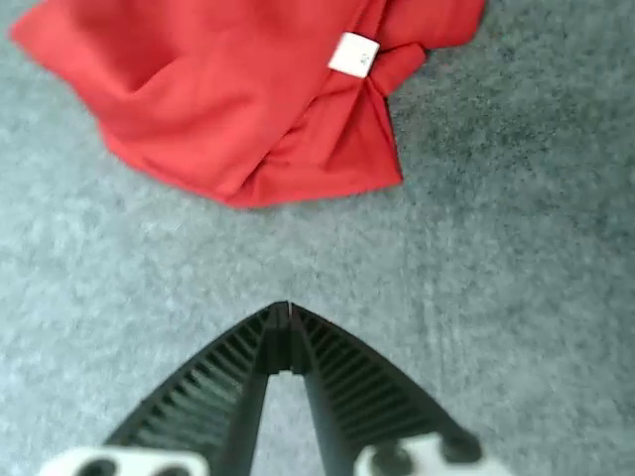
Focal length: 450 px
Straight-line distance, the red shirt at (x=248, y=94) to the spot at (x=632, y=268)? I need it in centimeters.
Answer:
approximately 18.2 centimeters
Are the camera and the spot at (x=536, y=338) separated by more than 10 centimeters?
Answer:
yes
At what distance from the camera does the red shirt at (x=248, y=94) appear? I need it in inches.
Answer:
approximately 7.2 inches
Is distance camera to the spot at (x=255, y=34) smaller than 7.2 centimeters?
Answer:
no
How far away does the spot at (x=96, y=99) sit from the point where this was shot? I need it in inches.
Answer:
approximately 7.8 inches
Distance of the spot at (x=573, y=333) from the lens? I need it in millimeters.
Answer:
approximately 204 millimeters
